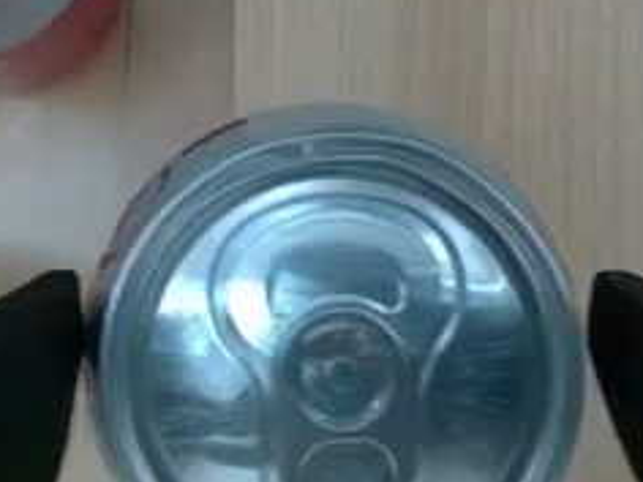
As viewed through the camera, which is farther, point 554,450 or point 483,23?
point 483,23

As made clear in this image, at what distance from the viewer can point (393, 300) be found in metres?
0.103

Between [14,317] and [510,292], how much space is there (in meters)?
0.055

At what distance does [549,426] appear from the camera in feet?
0.343

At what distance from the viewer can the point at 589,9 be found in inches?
9.03

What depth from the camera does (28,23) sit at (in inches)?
7.62

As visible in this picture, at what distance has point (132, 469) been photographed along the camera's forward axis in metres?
0.101

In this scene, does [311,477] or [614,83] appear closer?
[311,477]

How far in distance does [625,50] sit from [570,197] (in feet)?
0.136

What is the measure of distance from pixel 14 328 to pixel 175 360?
0.067 ft

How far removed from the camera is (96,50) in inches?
10.05

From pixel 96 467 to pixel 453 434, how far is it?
179 millimetres

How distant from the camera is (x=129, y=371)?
0.101 m

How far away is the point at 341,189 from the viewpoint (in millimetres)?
103

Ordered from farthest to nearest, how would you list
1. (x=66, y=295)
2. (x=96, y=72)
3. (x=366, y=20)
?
(x=96, y=72) > (x=366, y=20) > (x=66, y=295)

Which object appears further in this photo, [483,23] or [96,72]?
[96,72]

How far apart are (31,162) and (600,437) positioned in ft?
0.568

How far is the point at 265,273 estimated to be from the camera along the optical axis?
4.00 inches

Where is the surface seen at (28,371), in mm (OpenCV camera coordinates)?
(-29, 13, 86)

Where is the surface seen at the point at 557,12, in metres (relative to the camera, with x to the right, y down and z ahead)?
(0.061, -0.059, 0.228)

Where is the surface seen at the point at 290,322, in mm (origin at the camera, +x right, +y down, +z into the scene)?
(-4, 9, 101)

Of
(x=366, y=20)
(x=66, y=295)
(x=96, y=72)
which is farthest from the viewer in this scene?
(x=96, y=72)
